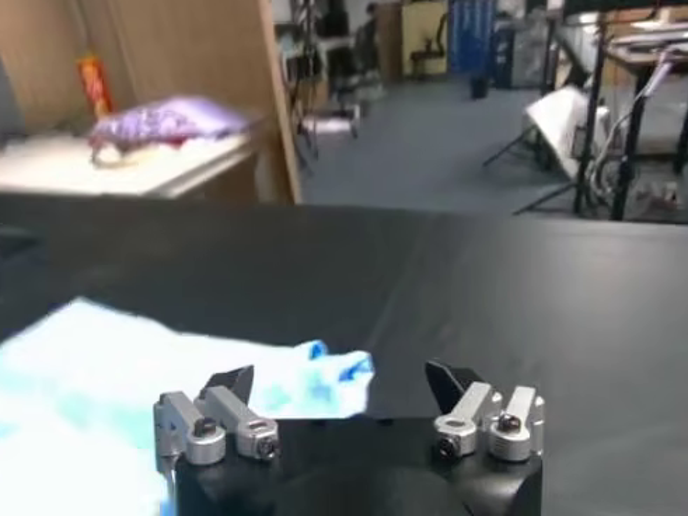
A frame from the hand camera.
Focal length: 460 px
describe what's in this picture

A gripper points over a dark tabletop with a crumpled white and light-blue cloth on it, and a cluttered room with a grey-blue floor is visible behind.

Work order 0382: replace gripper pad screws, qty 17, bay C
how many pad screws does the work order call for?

It calls for 17 screws.

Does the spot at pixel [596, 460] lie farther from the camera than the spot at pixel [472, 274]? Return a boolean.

False

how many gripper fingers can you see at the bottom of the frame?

Two

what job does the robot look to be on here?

Handling a piece of cloth

